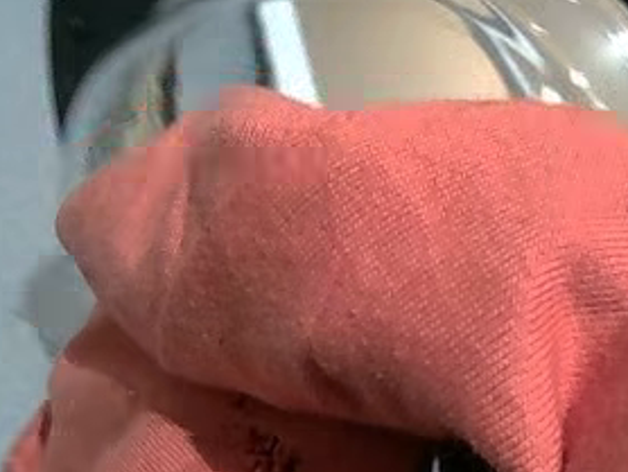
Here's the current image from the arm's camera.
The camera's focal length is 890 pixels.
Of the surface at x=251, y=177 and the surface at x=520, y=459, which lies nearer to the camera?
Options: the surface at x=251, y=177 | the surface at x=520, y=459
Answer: the surface at x=520, y=459
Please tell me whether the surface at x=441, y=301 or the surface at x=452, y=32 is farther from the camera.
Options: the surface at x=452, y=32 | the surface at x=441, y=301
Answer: the surface at x=452, y=32
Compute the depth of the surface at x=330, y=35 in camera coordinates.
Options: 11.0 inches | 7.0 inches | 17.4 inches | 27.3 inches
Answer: 11.0 inches
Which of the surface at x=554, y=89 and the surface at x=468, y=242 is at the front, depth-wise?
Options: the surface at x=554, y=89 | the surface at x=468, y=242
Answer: the surface at x=468, y=242
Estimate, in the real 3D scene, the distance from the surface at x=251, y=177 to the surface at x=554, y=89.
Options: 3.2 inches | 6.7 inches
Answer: 6.7 inches
